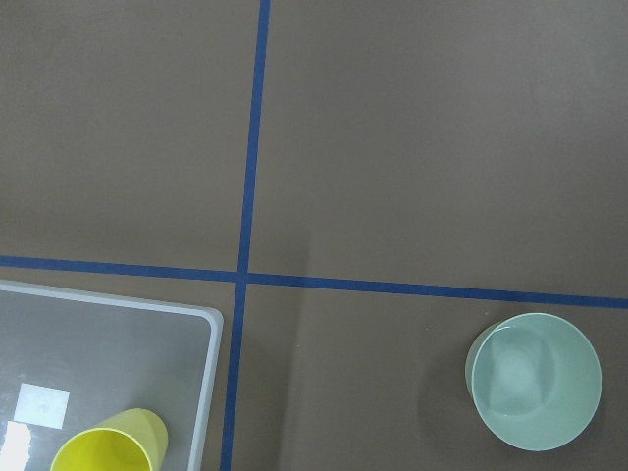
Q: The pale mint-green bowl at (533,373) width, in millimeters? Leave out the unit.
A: 118
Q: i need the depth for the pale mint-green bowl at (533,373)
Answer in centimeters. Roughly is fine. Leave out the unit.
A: 45
